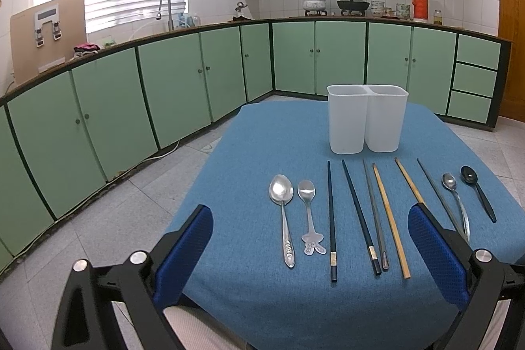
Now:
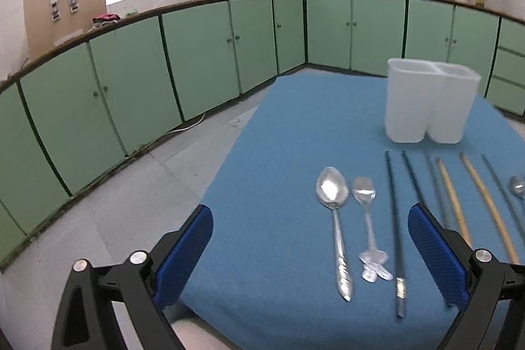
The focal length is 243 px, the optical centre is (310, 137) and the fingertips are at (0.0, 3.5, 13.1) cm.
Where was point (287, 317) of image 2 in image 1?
[246, 282]
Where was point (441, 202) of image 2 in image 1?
[372, 197]
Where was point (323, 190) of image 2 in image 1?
[273, 191]
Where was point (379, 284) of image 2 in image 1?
[316, 257]
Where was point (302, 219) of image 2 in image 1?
[257, 213]
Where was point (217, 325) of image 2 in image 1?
[197, 299]
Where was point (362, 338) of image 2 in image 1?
[304, 298]
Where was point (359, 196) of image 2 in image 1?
[302, 194]
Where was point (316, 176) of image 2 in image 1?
[269, 182]
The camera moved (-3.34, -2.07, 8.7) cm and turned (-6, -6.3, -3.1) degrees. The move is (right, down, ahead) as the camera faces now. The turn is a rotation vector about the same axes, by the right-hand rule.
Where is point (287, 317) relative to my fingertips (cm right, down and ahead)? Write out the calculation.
In image 1: (246, 282)
Lens distortion: too large to triangulate
Depth by eye ≈ 16.7 cm
Right of the camera ≈ -2.1 cm
Down from the camera ≈ 15.6 cm
Offset = (right, down, depth) - fingertips = (-2.1, 15.6, 16.7) - (0.0, 3.5, 13.1) = (-2.1, 12.1, 3.6) cm
Would closing now pinch that exact spot? no
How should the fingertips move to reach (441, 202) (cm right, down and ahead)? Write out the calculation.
In image 1: (372, 197)
Lens distortion: too large to triangulate
Depth by eye ≈ 26.4 cm
Right of the camera ≈ 16.4 cm
Down from the camera ≈ 8.2 cm
Offset = (right, down, depth) - fingertips = (16.4, 8.2, 26.4) - (0.0, 3.5, 13.1) = (16.4, 4.7, 13.3) cm
Would closing now pinch that exact spot? no
